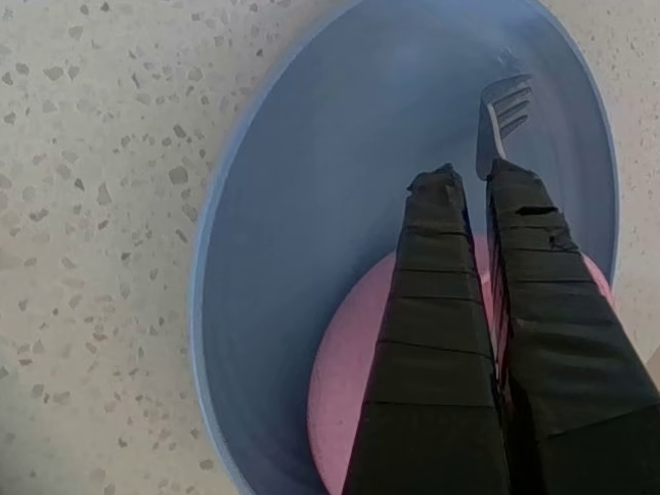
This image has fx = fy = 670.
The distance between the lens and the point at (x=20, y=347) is 17.2 cm.
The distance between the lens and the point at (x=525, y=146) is 24.7 cm.
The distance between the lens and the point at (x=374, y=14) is 19.1 cm.
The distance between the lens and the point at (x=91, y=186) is 17.5 cm.
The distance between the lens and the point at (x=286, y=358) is 20.6 cm.
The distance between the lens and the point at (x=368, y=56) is 20.3 cm.
